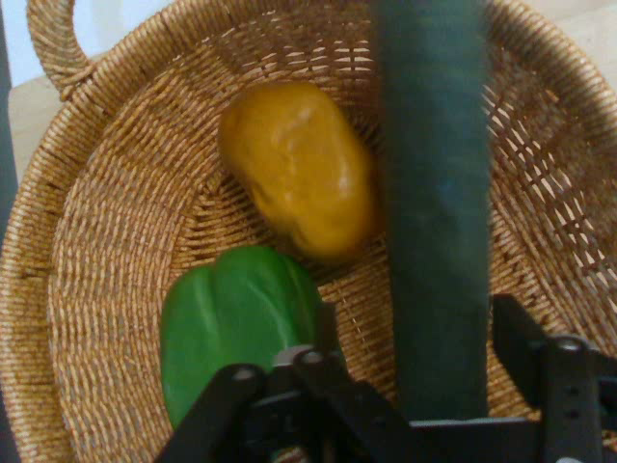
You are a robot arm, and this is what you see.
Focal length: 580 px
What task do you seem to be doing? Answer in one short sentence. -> I seem to be moving a long, dark green vegetable into or out of a basket.
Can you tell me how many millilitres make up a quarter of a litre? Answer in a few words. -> 250 millilitres
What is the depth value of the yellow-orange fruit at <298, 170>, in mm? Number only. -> 228
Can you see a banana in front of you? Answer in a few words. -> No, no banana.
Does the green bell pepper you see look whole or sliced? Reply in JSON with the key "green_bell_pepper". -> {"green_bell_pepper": "whole"}
